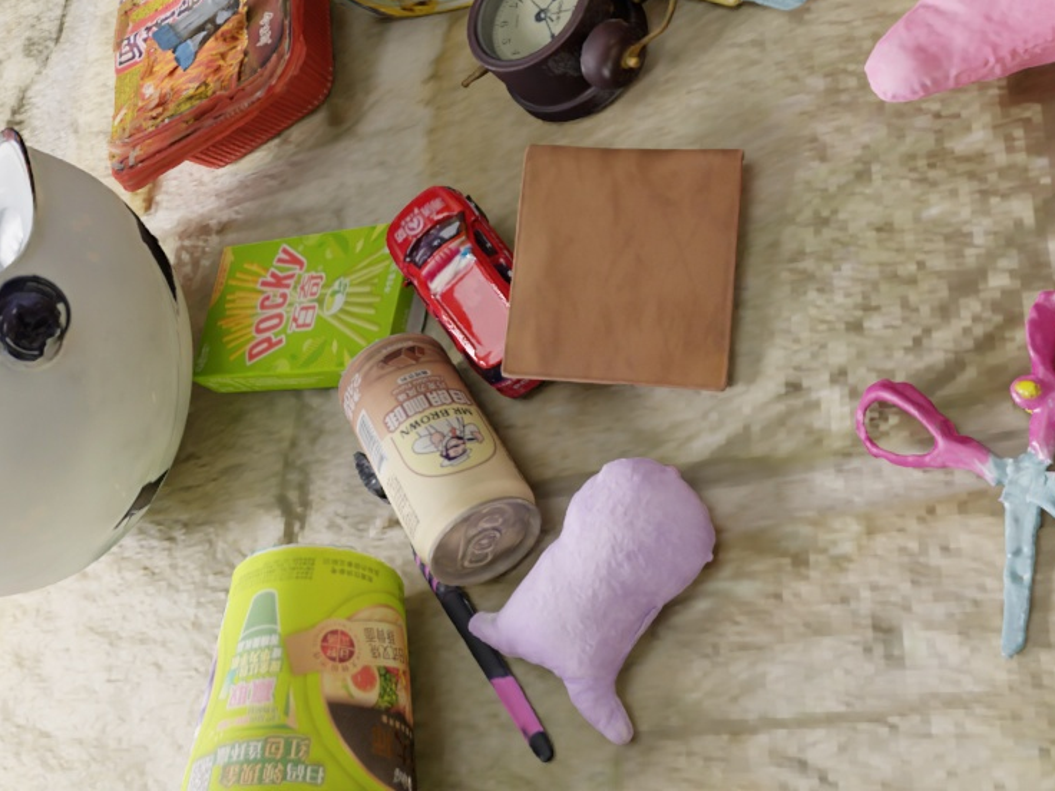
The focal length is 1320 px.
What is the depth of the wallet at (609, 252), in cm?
58.9
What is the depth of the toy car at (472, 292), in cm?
64.0
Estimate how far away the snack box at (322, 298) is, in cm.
73.4
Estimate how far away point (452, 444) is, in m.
0.584
